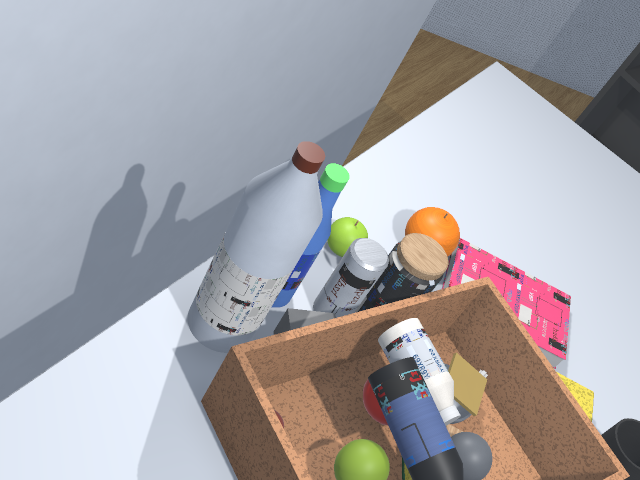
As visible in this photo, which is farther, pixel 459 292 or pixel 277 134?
pixel 277 134

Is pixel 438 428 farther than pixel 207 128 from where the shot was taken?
No

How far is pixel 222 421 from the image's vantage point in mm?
914

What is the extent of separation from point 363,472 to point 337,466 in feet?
0.106

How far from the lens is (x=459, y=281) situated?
3.976 feet

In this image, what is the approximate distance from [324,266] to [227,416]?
0.324m

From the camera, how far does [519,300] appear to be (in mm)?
1236

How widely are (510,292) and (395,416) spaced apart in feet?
1.400

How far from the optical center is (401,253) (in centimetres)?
102.9

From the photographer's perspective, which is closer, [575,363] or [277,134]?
[575,363]

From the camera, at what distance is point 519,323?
106.3 centimetres

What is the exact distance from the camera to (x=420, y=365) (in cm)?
93.9

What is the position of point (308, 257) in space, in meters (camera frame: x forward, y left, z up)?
(1.008, 0.014, -0.022)

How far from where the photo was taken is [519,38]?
10.930 ft

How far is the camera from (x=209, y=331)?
3.217ft

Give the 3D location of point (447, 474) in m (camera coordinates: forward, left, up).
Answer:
(0.855, -0.133, -0.245)

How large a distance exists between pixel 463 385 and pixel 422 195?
40.7 cm
